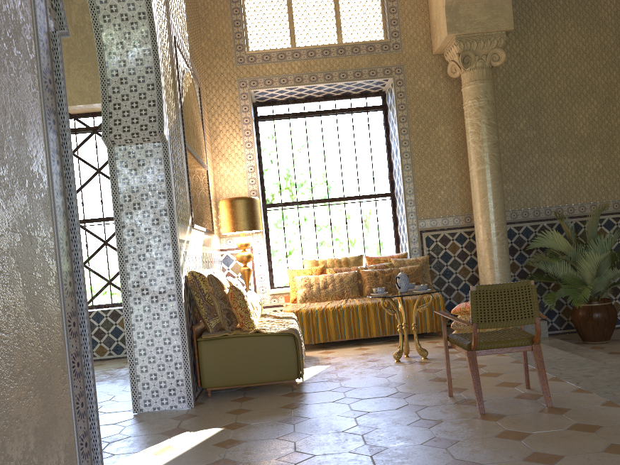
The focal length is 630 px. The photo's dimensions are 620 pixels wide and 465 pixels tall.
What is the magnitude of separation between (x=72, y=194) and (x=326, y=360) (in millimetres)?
6511

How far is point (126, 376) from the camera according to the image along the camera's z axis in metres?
9.89

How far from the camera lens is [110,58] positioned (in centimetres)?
730

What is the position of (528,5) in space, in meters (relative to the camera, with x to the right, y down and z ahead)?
(4.28, -4.46, 12.67)

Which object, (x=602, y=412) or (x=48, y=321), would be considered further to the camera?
(x=602, y=412)

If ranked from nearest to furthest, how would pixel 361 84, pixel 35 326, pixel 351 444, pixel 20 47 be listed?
1. pixel 35 326
2. pixel 20 47
3. pixel 351 444
4. pixel 361 84

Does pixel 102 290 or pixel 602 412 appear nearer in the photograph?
pixel 602 412

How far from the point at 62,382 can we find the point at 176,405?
13.1ft

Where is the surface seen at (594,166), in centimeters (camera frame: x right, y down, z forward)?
(564, -130, 1259)

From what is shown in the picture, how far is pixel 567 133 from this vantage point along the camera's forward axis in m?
12.6

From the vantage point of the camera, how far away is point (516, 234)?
491 inches

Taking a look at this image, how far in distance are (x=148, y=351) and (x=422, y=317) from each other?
5417 mm

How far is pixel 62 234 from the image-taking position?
362 cm

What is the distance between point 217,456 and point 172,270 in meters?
2.59

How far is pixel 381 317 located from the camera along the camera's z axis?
431 inches

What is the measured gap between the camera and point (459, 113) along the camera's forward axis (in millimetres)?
12525

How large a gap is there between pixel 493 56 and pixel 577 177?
302 cm

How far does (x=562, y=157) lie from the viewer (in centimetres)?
1256

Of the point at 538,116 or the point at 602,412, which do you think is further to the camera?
the point at 538,116

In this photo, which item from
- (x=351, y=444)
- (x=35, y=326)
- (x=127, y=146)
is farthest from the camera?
(x=127, y=146)

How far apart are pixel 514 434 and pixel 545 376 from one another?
1.05 m

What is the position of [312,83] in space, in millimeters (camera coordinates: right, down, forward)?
(40, -2902, 12455)

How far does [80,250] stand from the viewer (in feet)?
12.5
